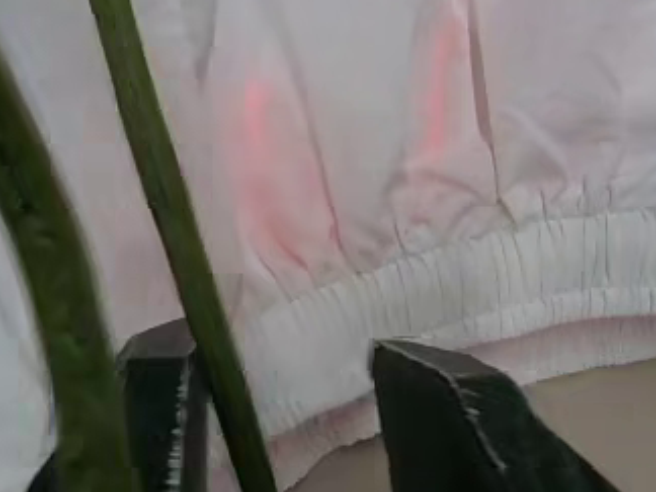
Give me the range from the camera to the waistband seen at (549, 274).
about 16.0cm
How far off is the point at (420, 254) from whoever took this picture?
about 15.4cm
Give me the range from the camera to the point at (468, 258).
about 15.6cm
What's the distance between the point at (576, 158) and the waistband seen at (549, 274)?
about 2.4cm
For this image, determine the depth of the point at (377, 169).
about 15.3cm
